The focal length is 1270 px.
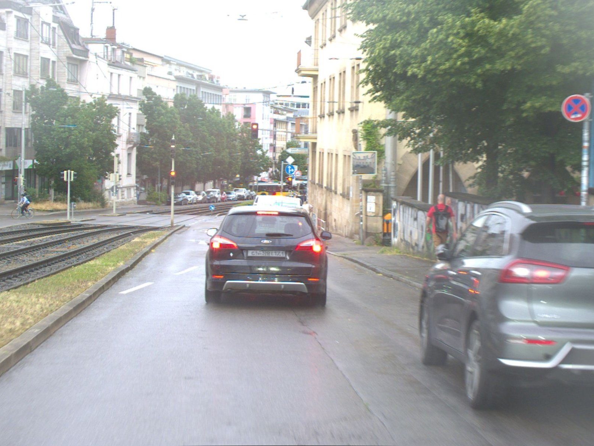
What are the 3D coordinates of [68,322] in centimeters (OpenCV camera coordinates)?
(-259, 111, 1440)

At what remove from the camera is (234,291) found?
1787 centimetres

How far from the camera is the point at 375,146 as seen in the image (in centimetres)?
5039

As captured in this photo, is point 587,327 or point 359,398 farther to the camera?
point 359,398

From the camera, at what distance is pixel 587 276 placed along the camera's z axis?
29.0 ft

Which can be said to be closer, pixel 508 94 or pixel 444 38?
pixel 444 38

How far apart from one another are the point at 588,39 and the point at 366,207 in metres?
30.6

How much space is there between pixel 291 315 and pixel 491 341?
8569mm

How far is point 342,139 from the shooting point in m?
64.2

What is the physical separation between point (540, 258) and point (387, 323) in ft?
24.9

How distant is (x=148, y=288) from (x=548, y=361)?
1385 centimetres

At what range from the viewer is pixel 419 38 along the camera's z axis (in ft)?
79.6

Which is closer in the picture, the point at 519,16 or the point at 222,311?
the point at 222,311

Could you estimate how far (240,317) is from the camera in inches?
671

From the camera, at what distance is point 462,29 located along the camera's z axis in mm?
23532

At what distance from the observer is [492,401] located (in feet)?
29.7

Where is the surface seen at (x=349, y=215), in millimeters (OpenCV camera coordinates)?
(2481, -372, 60043)

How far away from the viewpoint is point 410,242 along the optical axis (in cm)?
4092

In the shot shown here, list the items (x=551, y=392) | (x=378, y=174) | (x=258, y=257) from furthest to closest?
1. (x=378, y=174)
2. (x=258, y=257)
3. (x=551, y=392)

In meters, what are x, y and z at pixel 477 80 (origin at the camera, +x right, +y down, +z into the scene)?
(3.37, -2.65, 23.82)

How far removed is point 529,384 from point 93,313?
356 inches

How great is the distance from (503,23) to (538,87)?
241 cm

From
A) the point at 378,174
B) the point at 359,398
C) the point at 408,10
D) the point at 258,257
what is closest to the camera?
the point at 359,398
